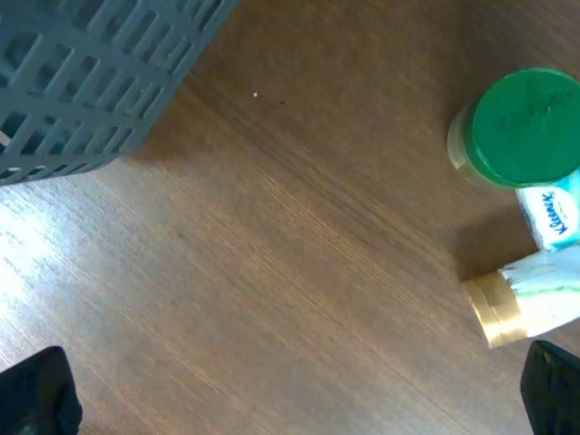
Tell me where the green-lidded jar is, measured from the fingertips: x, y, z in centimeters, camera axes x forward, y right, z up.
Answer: 15.7, 12.3, 7.5
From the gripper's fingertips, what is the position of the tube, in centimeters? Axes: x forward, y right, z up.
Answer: 19.7, 15.7, -1.9
